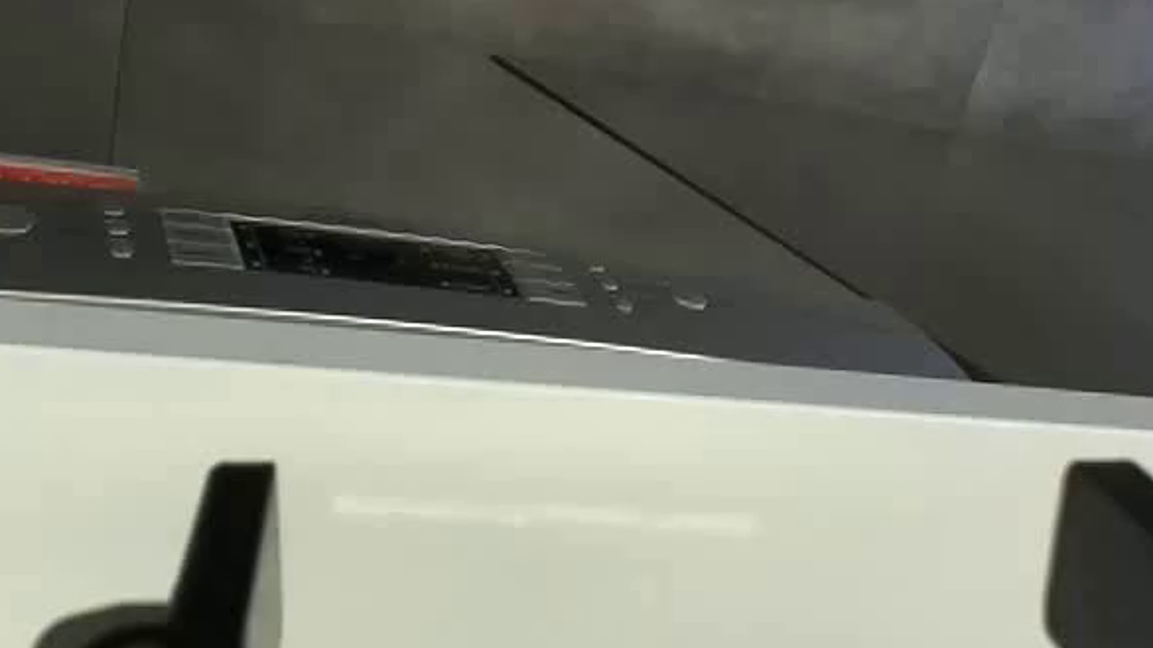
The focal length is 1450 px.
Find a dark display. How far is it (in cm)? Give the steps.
Location: (278, 247)
Edge pixels: (239, 243), (505, 272)
Apparent size = sqrt((505 - 239)^2 + (272 - 243)^2) = 268 px
Real size: about 11.6 cm
Depth = focal length * real size / apparent size = 1450 * 11.6 / 268 = 62.8 cm
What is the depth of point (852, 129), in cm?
135.5
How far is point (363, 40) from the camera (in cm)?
124.3
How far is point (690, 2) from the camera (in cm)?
143.5
